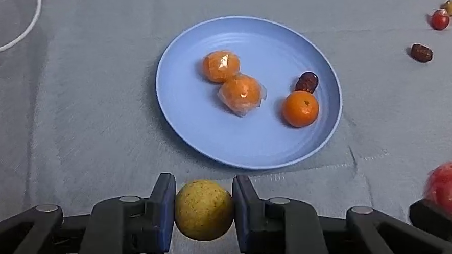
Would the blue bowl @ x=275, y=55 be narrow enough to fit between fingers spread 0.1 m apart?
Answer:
nope
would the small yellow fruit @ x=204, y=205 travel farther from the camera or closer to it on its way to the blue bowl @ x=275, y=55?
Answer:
farther
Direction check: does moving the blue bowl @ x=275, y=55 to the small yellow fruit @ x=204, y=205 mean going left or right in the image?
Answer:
left
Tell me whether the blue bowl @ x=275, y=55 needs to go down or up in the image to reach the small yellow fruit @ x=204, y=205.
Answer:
down
